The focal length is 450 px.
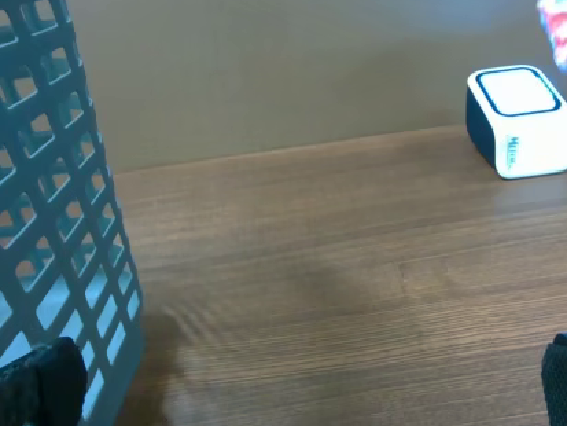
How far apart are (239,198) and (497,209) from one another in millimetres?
278

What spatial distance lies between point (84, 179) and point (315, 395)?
190mm

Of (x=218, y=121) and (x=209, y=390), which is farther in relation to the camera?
(x=218, y=121)

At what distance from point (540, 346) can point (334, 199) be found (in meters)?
0.26

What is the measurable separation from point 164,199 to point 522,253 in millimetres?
397

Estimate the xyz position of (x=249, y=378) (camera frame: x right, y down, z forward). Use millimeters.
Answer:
(-23, 112, 306)

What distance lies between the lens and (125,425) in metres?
0.29

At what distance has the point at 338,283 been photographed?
1.217 ft

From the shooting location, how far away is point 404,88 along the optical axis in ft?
1.89

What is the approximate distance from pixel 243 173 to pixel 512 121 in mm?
320

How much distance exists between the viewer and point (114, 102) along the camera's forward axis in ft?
1.93

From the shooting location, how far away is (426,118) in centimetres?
59.7

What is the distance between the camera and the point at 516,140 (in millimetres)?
437

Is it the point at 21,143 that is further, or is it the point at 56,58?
the point at 56,58

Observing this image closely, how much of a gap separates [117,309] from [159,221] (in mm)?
228

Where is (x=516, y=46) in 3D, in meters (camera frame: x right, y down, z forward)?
(0.300, -0.214, 0.544)

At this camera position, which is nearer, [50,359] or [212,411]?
[50,359]

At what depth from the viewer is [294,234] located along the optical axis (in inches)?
17.45

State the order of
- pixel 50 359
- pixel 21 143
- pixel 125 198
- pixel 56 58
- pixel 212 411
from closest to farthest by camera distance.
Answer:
pixel 50 359
pixel 21 143
pixel 56 58
pixel 212 411
pixel 125 198

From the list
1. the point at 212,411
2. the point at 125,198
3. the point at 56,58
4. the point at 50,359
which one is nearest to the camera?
the point at 50,359

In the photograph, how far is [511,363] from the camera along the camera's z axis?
277 millimetres

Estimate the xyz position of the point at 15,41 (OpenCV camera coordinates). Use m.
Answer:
(-0.117, -0.075, 0.201)

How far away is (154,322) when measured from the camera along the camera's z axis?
370 mm
